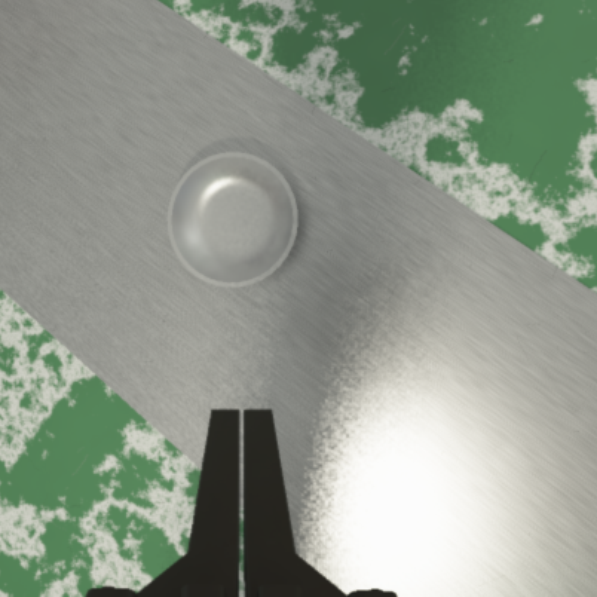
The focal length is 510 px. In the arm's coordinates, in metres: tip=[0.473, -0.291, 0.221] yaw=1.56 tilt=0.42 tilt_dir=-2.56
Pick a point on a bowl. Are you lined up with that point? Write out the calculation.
Bowl: pixel (232, 219)
Where the gripper would land: (318, 319)
Gap right in the image ≈ -0.057 m
Gap up in the image ≈ 0.065 m
Image right, in the arm's axes = (cos(yaw), sin(yaw)) = (cos(1.56), sin(1.56)) = (0.011, 1.000)
Image up, in the arm's axes = (-sin(yaw), cos(yaw)) = (-1.000, 0.011)
Move = gap right × image right + gap up × image up = -0.057 × (0.011, 1.000) + 0.065 × (-1.000, 0.011) = (-0.066, -0.056) m
Goal = tip + move = (0.473, -0.291) + (-0.066, -0.056) = (0.407, -0.347) m
Length of the move = √((-0.066)² + (-0.056)²) = 0.087 m
Lined up (within 0.02 m)? 0.087 ≥ 0.02, so no
